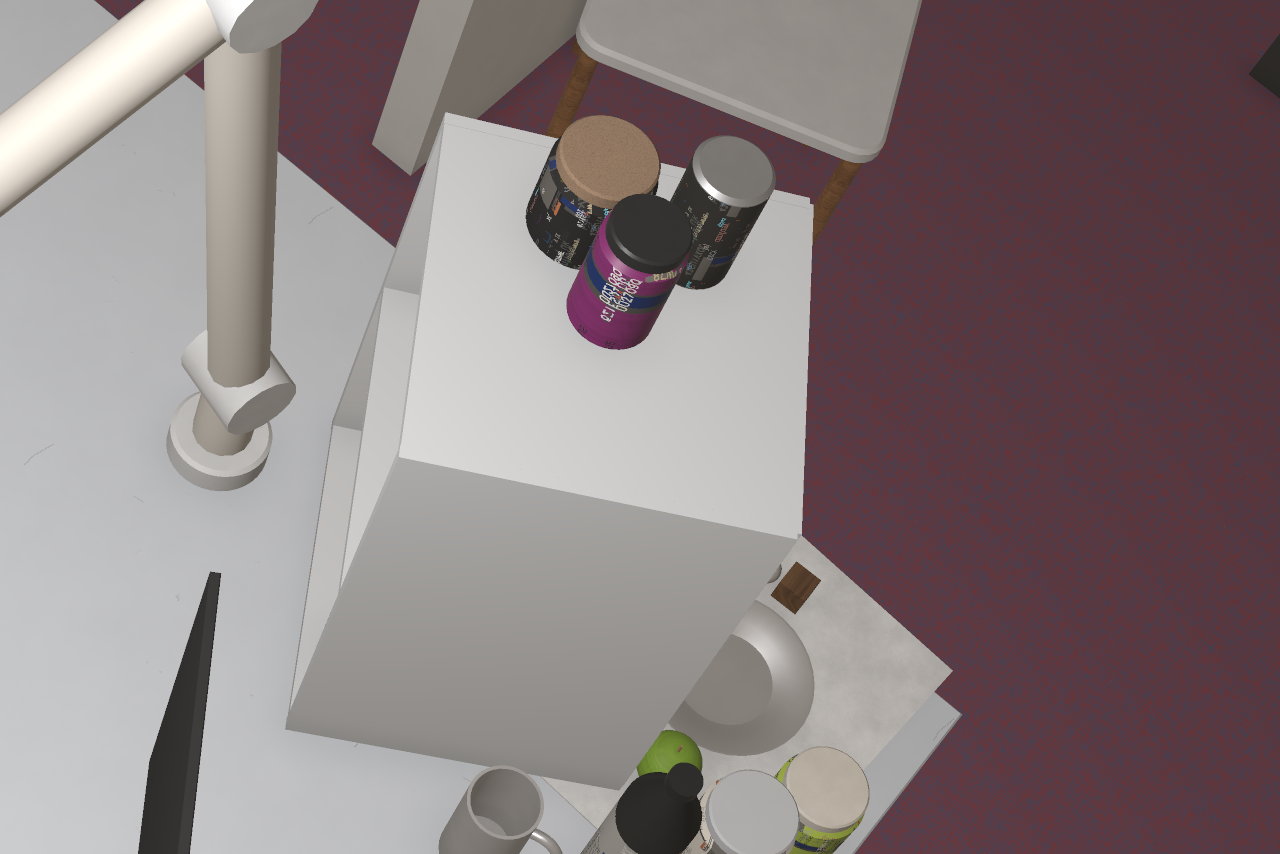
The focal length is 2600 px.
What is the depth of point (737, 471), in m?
1.969
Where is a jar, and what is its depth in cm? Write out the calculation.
Pixel: (746, 816)
Opposite edges: (702, 811), (798, 811)
Size in the image = 798 − 702 = 96 px
Physical size ≈ 8.6 cm
Distance = focal length × physical size / size in the image = 2600 × 8.6 / 96 = 232.9 cm
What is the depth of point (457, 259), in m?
1.995
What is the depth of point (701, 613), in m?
2.060
